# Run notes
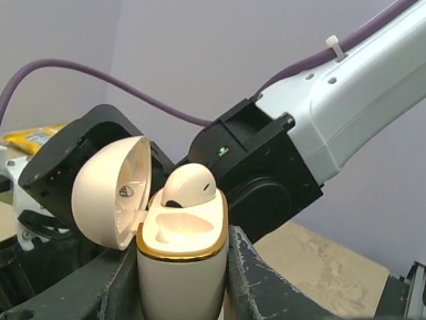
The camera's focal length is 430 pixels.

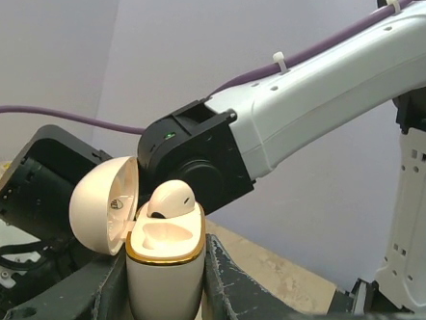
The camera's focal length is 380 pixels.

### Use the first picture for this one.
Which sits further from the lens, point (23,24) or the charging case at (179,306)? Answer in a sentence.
Point (23,24) is further away.

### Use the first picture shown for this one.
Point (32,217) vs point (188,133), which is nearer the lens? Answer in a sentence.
Point (32,217) is nearer the lens.

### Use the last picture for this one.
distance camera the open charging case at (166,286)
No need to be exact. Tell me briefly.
Roughly 10 centimetres.

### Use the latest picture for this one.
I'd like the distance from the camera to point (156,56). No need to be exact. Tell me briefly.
Approximately 90 centimetres.

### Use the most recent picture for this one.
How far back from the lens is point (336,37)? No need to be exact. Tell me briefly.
29 centimetres.

